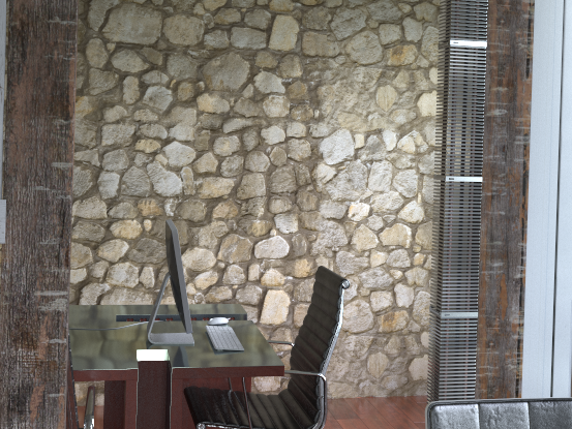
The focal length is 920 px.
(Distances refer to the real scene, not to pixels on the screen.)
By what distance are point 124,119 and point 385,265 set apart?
1831mm

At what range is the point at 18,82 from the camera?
2511 mm

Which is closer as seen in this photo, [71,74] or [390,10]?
[71,74]

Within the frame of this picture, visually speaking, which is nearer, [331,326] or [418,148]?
[331,326]

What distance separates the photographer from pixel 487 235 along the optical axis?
2692mm

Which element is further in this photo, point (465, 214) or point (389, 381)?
point (389, 381)

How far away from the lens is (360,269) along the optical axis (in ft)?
18.8

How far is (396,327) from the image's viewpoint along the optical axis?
5.79 m

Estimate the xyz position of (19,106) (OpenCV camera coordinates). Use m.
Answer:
(-0.73, -0.29, 2.52)

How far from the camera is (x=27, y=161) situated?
2533 mm

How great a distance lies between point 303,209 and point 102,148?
1250 mm

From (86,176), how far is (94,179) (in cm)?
5

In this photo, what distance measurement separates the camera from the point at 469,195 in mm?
2659

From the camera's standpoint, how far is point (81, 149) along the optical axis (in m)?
5.36

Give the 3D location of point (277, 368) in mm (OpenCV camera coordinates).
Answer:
(-29, 578, 3508)

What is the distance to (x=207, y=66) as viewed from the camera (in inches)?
214

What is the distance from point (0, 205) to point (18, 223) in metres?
0.07

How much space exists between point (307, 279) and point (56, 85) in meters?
3.32

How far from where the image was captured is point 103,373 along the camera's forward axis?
3.39 m

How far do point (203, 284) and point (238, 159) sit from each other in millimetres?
778

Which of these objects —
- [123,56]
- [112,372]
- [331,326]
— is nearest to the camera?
[112,372]

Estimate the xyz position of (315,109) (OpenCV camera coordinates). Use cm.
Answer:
(18, -65, 558)

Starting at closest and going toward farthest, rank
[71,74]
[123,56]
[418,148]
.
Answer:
1. [71,74]
2. [123,56]
3. [418,148]
